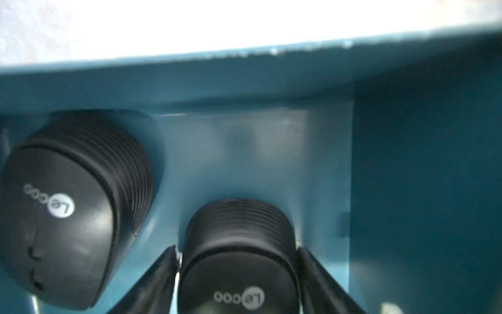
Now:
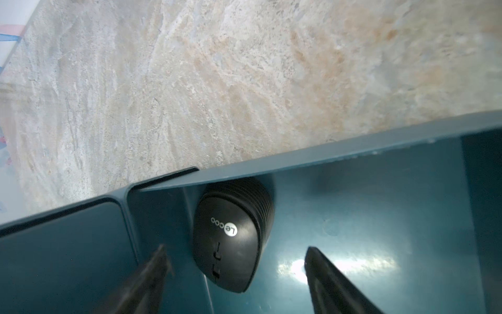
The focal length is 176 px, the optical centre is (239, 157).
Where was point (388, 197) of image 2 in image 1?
[294, 174]
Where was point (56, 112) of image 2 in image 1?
out of view
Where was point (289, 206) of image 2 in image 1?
[184, 179]
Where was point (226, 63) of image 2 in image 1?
out of view
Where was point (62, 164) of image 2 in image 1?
out of view
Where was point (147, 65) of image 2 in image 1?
out of view
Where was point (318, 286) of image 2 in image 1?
on the gripper
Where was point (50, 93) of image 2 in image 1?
out of view
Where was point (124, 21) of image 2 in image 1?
out of view
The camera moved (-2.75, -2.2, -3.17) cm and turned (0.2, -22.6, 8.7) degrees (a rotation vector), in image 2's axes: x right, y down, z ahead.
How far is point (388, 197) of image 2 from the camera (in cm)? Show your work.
Same point in image 1: (294, 174)
Lens distortion: small
With the camera's turn undone = (294, 174) rotated by (-0.2, 22.6, -8.7) degrees = (389, 162)
Parallax in y = 162 − 197 = -35 px
Pixels from centre = 162 − 157 = 5 px
Depth = (focal length × move down − pixels from centre × move ahead) / parallax = (176 × (-2.2) − 5 × (-3.17)) / (-35) = (-387.2 − (-15.85)) / (-35) = -371.35 / (-35) = 10.6 cm
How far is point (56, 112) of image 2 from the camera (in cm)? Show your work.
Same point in image 1: out of view, so can't triangulate
Depth by eye ≈ 26.7 cm
